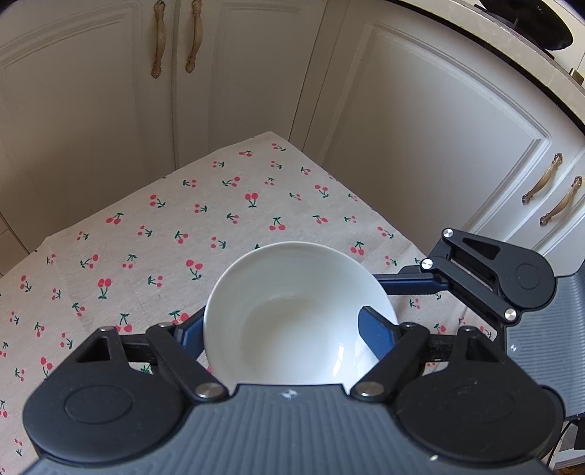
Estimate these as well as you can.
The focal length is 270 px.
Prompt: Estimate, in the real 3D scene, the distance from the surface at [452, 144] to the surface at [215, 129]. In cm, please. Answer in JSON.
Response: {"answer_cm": 51.3}

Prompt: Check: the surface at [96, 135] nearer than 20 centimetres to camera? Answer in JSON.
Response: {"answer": false}

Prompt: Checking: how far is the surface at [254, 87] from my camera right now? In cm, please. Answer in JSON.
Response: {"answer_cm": 53.1}

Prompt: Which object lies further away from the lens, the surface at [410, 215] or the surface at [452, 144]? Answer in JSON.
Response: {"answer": "surface at [410, 215]"}

